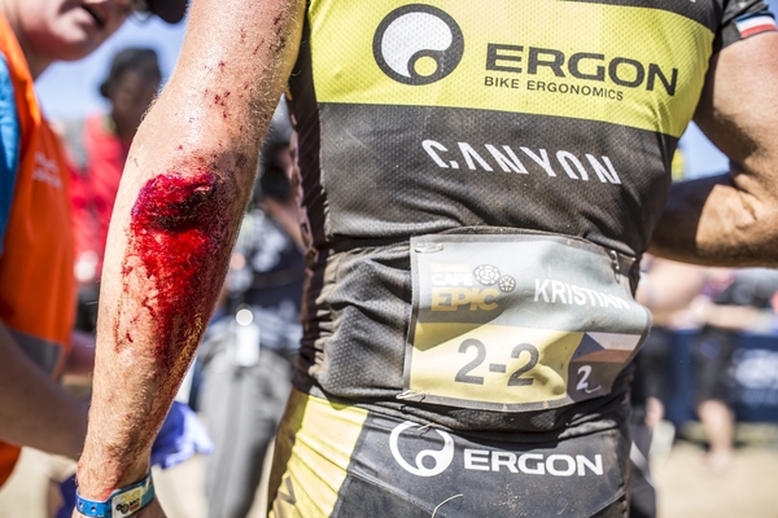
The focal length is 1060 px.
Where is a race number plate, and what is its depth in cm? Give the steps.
Location: (519, 320)
Edges: (410, 328), (648, 315)
Size in the image = sqrt((648 - 410)^2 + (328 - 315)^2) = 238 px
Actual size: about 22.0 cm
Distance = focal length * actual size / size in the image = 1060 * 22.0 / 238 = 98.0 cm
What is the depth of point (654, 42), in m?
0.993
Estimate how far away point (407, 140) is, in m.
0.966
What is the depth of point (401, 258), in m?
0.978
